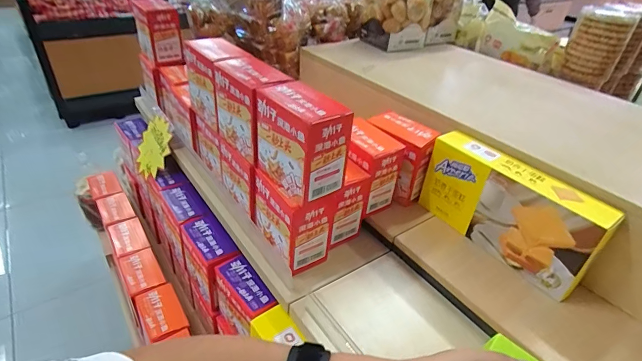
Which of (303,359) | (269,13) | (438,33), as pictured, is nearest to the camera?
(303,359)

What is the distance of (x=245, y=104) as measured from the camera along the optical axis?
54.3 cm

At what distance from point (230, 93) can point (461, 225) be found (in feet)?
1.42

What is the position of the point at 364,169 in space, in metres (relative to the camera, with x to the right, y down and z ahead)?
(0.071, -0.018, 0.606)

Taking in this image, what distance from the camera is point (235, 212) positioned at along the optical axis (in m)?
0.68

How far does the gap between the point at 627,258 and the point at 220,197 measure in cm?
63.7

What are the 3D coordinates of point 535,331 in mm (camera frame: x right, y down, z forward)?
(278, 196, 487)

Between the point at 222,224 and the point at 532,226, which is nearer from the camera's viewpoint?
the point at 532,226

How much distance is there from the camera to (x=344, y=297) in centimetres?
54.2

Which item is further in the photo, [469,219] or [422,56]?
[422,56]

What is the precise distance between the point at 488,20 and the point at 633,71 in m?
0.41

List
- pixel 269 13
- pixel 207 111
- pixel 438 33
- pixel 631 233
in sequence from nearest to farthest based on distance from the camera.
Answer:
pixel 631 233, pixel 207 111, pixel 269 13, pixel 438 33

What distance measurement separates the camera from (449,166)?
0.61 metres

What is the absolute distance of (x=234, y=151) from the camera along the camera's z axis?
0.63m

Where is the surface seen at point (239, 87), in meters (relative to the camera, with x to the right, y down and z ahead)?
(-0.119, -0.136, 0.547)

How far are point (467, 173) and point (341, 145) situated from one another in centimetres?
23.4

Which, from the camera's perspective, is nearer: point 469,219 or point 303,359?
point 303,359

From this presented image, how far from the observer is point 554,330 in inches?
19.21

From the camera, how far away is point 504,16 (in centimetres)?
106.0

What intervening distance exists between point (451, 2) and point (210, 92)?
74.6 cm

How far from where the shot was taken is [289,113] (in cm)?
46.9

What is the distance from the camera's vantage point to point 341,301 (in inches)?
21.20

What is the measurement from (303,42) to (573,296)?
2.786 feet
